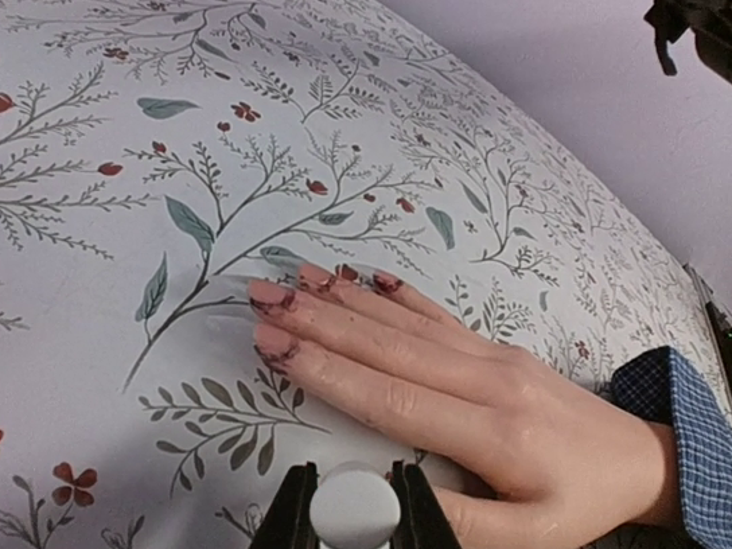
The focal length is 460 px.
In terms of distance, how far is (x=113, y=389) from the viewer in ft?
0.355

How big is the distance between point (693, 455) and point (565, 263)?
0.189 m

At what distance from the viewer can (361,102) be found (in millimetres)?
311

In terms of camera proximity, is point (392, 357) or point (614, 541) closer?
point (392, 357)

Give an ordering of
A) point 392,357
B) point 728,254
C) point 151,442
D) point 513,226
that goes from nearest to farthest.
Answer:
point 151,442 → point 392,357 → point 513,226 → point 728,254

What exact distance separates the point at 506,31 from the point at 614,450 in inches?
25.67

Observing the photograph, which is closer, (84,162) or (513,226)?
(84,162)

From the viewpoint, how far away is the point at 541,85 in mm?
630

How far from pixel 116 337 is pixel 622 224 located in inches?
22.21

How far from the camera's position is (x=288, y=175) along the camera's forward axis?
210 millimetres

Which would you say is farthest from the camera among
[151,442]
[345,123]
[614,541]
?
[345,123]

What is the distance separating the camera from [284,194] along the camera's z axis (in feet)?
0.653

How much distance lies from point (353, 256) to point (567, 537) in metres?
0.140

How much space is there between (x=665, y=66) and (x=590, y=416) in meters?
0.215

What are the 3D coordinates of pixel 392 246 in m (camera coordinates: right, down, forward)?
(0.012, -0.013, 0.217)

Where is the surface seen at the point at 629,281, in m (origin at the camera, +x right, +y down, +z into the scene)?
(0.248, 0.009, 0.386)

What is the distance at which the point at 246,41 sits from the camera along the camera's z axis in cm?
28.6

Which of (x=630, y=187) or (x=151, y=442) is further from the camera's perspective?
(x=630, y=187)

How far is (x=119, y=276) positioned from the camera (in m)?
0.130

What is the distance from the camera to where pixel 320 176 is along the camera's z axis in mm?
223

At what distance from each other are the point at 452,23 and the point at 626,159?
0.348 metres

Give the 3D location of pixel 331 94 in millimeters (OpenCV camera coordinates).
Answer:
(-23, -121, 293)

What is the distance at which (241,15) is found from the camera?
1.039 feet
